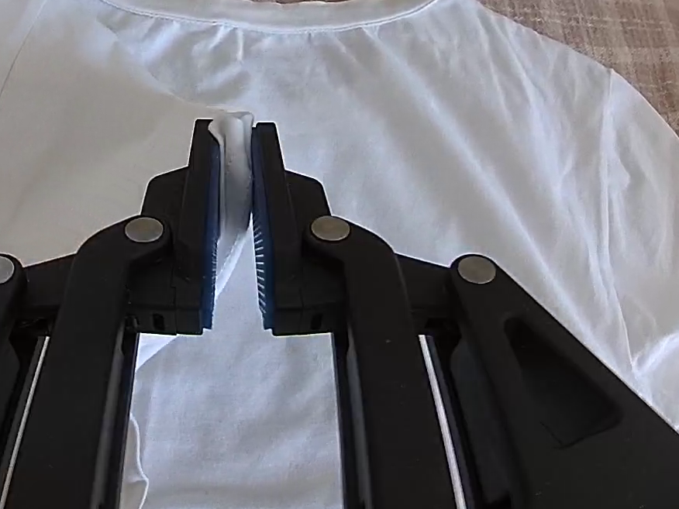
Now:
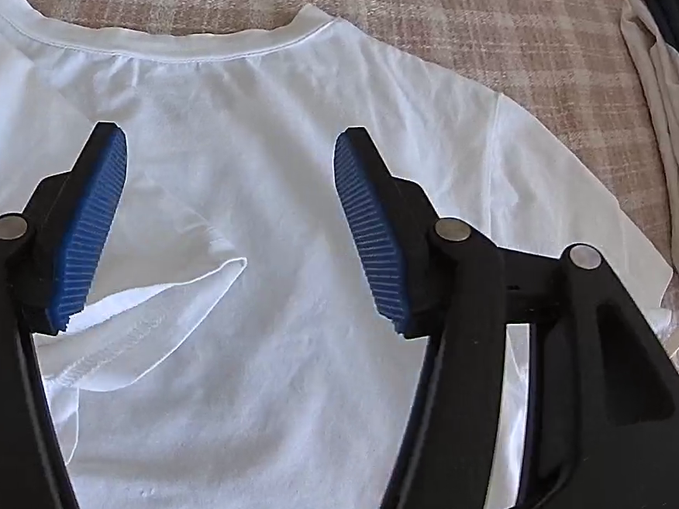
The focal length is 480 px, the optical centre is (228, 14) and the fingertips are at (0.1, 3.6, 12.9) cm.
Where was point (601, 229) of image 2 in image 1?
out of view
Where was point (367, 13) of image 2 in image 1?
out of view
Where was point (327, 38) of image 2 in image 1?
[446, 7]
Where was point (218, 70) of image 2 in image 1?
[333, 41]
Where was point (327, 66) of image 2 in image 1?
[448, 37]
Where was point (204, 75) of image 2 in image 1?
[318, 47]
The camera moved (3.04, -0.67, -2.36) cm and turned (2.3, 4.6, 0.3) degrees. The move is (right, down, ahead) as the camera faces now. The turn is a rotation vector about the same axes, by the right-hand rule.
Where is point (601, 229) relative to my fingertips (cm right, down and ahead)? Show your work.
Match in image 1: out of view, so can't triangulate
Depth ≈ 16.4 cm
Right of the camera ≈ 18.4 cm
Down from the camera ≈ 10.6 cm
From the fingertips = (right, down, depth) - fingertips = (18.4, 10.6, 16.4) - (0.1, 3.6, 12.9) = (18.3, 7.0, 3.5) cm
Between the fingers? no
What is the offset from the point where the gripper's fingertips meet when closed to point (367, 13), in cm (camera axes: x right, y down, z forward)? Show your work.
Match in image 1: out of view, so can't triangulate
Depth ≈ 23.5 cm
Right of the camera ≈ 7.0 cm
Down from the camera ≈ -0.1 cm
From the fingertips = (right, down, depth) - fingertips = (7.0, -0.1, 23.5) - (0.1, 3.6, 12.9) = (6.9, -3.7, 10.6) cm
Between the fingers? no
